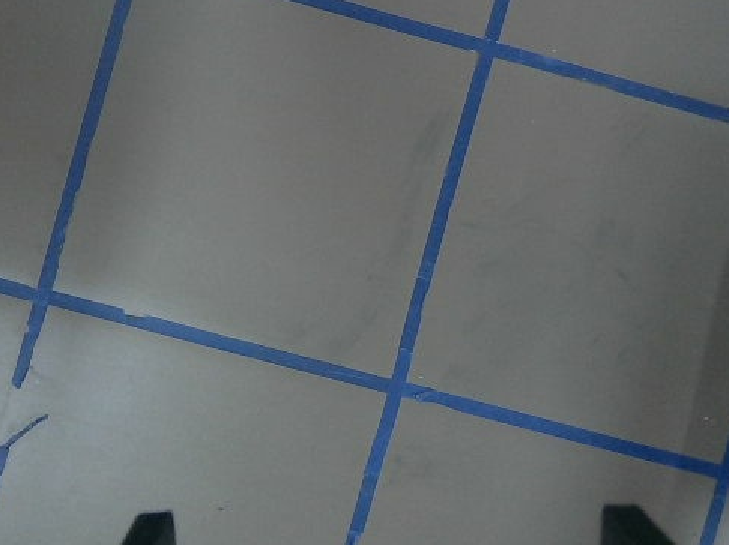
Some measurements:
Q1. Distance of the surface at (586, 8) from the lens?
A1. The depth is 477 millimetres.

Q2. distance camera the surface at (424, 174)
A2. It's about 473 millimetres away.

Q3. Estimate the distance from the camera to the surface at (672, 155).
A3. Maybe 484 millimetres.

Q4. Estimate how far the surface at (672, 155) lies from the surface at (125, 95) in the physical scene.
A4. Just about 374 millimetres.

Q5. how far apart the surface at (424, 174) and the surface at (586, 8)
A5. About 159 millimetres, straight-line.

Q6. Estimate depth: the surface at (620, 72).
A6. 480 millimetres, roughly.

Q7. Estimate how far from the lens the surface at (481, 185) is.
A7. Somewhere near 476 millimetres.

Q8. In three-dimensional space, how far apart are the surface at (644, 101) and the surface at (481, 185)?
A8. My estimate is 126 millimetres.

